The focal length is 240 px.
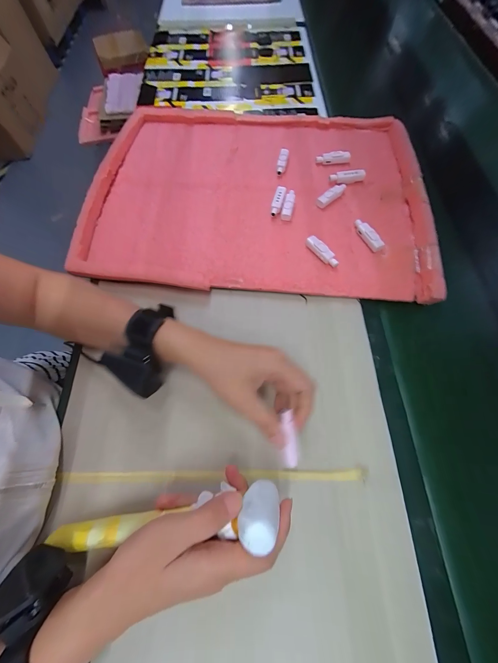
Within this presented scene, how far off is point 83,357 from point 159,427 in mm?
135

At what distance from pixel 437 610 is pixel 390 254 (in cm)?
38.5

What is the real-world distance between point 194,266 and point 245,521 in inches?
11.54

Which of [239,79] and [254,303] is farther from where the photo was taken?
[239,79]

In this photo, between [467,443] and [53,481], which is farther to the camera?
[467,443]

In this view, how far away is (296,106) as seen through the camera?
530 millimetres

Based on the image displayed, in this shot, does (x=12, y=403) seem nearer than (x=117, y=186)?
Yes

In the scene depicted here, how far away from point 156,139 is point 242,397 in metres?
0.51

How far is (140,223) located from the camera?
1.232 feet

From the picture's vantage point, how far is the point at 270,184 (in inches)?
15.92

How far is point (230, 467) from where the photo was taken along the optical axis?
246 mm

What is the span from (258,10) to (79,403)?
118.8 cm

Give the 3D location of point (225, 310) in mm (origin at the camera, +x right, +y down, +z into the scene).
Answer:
(-34, -31, 352)

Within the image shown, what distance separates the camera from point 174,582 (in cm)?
17.0

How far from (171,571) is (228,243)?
0.36 m

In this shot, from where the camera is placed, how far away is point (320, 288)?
33.3 centimetres

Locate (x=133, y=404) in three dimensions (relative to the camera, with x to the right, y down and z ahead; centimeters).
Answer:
(-13.8, 8.8, 29.1)

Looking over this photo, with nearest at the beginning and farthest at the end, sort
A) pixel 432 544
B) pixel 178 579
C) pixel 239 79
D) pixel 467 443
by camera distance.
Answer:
pixel 178 579 < pixel 432 544 < pixel 467 443 < pixel 239 79

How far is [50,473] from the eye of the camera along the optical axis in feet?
0.80

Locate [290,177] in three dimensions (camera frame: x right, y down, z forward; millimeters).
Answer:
(68, -253, 401)

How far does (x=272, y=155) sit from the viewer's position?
43.0cm

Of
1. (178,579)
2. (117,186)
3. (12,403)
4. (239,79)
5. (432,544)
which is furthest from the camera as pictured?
(239,79)

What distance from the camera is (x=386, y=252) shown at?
34.9cm
